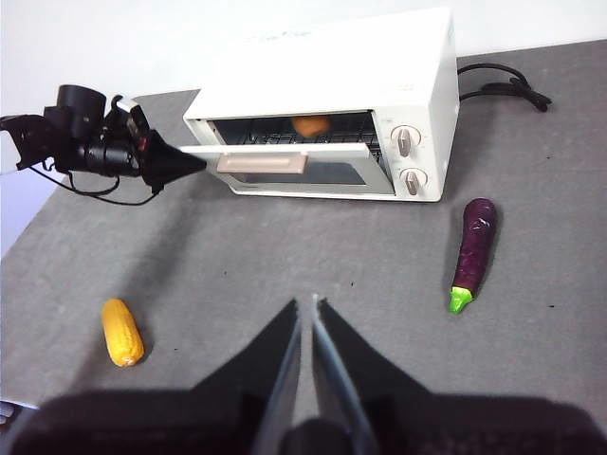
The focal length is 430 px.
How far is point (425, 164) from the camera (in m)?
0.569
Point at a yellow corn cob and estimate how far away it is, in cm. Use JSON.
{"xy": [121, 332], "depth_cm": 63.0}
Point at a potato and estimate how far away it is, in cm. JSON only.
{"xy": [312, 126], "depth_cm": 60.3}
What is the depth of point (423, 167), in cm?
57.3
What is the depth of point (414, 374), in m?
0.509
